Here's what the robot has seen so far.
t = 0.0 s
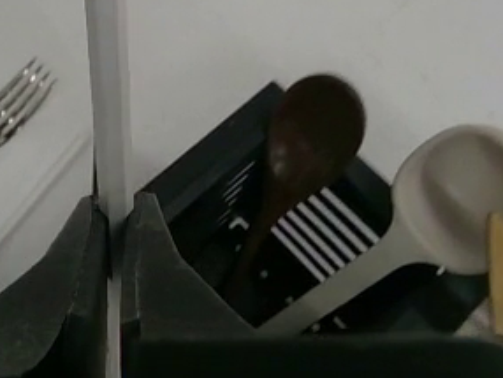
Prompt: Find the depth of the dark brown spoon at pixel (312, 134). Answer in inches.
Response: 9.7

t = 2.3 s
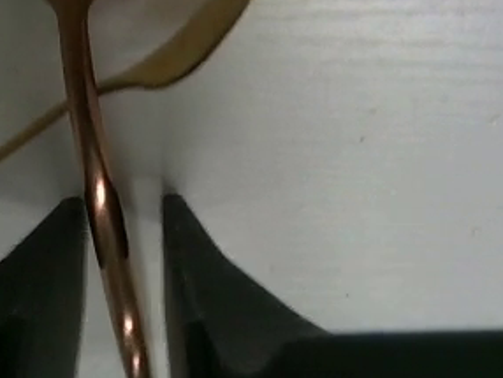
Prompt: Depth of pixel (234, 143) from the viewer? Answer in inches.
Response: 5.5

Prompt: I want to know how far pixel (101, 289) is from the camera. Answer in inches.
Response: 6.5

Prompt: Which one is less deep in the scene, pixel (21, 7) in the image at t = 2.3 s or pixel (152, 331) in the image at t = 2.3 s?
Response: pixel (21, 7) in the image at t = 2.3 s

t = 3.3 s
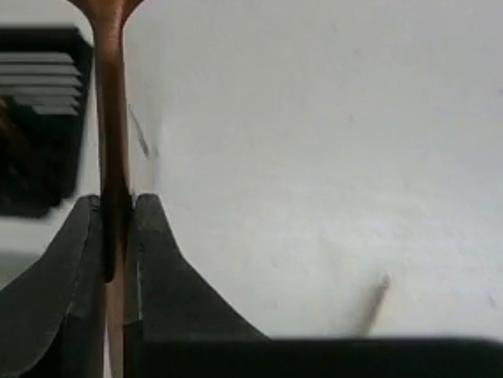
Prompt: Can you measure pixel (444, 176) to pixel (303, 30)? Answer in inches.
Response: 4.6

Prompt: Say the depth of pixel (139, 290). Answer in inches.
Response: 3.6

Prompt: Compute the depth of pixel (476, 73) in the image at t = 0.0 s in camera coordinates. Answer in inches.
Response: 17.8

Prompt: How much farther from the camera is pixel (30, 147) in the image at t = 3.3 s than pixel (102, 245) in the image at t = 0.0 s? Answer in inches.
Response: 8.3

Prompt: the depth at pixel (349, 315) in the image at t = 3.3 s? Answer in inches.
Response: 15.0

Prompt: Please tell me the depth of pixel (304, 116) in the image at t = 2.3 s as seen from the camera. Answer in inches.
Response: 5.4

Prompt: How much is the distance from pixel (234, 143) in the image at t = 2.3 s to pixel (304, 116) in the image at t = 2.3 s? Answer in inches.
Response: 0.6

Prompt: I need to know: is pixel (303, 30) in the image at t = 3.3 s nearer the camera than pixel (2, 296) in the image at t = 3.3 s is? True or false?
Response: false

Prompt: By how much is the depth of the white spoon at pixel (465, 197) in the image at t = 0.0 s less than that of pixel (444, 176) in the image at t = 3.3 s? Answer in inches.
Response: 6.6

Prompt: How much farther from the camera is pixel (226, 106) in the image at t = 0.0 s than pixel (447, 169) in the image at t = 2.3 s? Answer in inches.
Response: 10.3

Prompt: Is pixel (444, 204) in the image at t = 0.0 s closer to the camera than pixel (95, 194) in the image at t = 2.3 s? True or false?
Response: false

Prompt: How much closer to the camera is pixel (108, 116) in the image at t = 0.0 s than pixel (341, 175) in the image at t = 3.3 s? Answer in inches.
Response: 10.8

